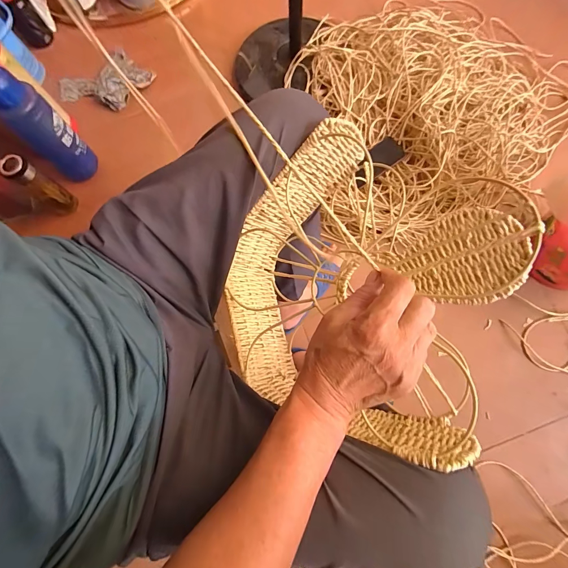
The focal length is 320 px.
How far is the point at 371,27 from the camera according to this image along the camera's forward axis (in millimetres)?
873

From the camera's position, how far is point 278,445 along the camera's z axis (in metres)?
0.268

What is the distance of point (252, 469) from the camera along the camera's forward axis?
265 millimetres

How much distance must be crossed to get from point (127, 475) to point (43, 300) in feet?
0.580

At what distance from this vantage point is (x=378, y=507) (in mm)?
271

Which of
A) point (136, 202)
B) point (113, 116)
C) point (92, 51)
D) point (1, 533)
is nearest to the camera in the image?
point (1, 533)

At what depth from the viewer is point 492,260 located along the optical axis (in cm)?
35.7

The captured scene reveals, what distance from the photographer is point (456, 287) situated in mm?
374

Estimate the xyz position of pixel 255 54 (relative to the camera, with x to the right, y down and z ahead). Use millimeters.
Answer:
(-89, -720, 994)

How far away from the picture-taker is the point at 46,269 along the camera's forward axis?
28.1 cm

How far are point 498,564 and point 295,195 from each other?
83.1 cm

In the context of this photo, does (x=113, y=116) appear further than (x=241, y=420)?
Yes

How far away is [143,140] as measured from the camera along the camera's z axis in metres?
0.945

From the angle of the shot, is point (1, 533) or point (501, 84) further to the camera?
point (501, 84)

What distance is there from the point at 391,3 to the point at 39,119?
3.490ft

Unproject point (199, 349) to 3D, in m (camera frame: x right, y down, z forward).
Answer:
(-0.108, 0.084, 0.404)

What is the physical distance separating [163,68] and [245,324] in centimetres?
107.4

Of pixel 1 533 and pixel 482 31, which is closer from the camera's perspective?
pixel 1 533

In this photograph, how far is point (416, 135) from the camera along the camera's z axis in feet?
2.665

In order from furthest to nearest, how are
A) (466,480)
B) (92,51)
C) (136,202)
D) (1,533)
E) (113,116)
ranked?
1. (92,51)
2. (113,116)
3. (136,202)
4. (466,480)
5. (1,533)

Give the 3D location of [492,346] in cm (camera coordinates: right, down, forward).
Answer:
(49.7, 14.9, 75.5)

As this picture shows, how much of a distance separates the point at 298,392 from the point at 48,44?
4.634 ft

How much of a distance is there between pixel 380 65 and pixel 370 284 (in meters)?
0.799
